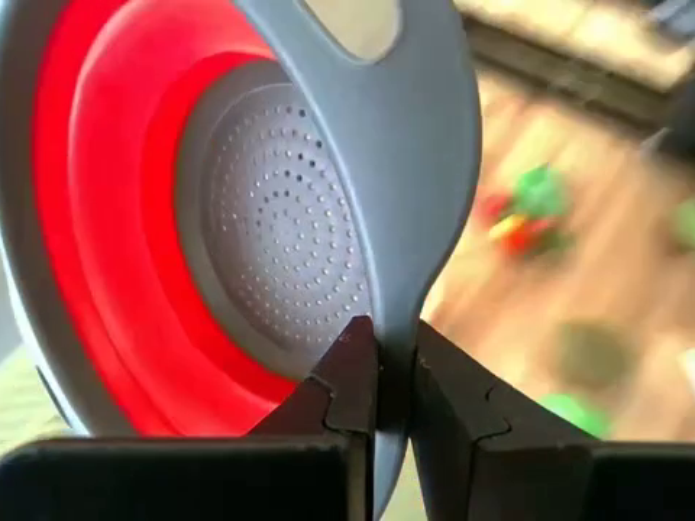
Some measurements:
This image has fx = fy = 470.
Which is at a greater distance from the camera, point [277, 75] or point [449, 431]?

point [277, 75]

farther from camera: point [484, 29] than point [45, 497]?

yes

Tell me how far into the scene point [684, 434] sits, measured from the camera. Use metres. Just the number.

0.411

Tell me the distance from the viewpoint to point [378, 83]. Use metres. Just the number.

0.080

How far is point [45, 497] from point [449, 431]? Use metres. Just the number.

0.049

What is the distance between point [484, 29] and point [378, 83], measured point to point? Use metres. Just the number.

0.640

